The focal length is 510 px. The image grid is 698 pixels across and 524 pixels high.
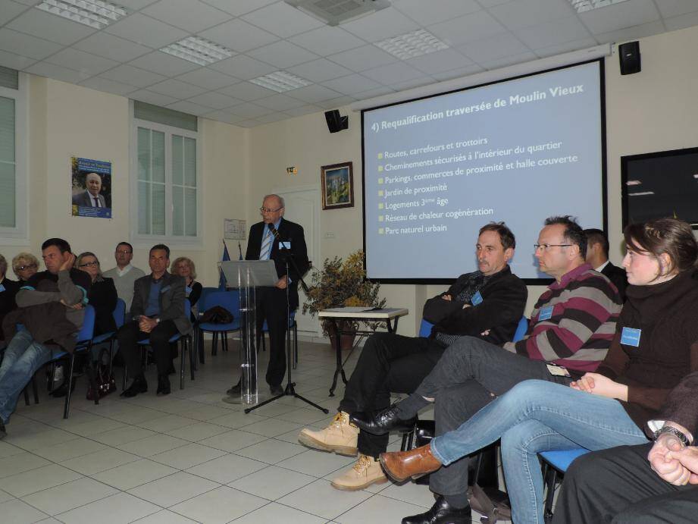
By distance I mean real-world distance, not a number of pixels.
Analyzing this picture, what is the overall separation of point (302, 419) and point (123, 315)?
6.53 feet

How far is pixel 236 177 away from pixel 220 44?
2932 mm

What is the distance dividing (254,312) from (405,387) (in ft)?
5.51

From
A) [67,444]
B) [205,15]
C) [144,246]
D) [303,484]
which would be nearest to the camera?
[303,484]

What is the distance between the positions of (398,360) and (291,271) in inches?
58.1

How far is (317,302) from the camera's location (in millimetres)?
6199

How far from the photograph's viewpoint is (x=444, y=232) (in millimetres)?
5445

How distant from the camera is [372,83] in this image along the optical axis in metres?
5.91

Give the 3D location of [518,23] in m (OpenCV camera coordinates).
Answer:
(1.48, -2.08, 4.43)

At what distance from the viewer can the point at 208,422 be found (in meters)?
3.40

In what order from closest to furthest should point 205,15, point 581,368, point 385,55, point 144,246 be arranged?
1. point 581,368
2. point 205,15
3. point 385,55
4. point 144,246

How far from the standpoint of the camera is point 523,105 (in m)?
4.90

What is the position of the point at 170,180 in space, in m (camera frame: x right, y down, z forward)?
(-2.40, -1.10, 6.84)

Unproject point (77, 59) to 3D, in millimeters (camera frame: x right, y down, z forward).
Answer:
(-2722, -2030, 5113)

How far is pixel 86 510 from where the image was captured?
2.12 meters

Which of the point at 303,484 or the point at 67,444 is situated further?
the point at 67,444

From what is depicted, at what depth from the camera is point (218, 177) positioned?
7430mm

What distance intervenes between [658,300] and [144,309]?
408cm

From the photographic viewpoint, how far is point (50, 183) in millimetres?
5590

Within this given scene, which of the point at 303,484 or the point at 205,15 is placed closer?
the point at 303,484

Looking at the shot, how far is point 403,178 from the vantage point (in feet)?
18.6

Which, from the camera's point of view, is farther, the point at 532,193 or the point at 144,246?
the point at 144,246

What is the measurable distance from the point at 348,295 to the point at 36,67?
4101 mm
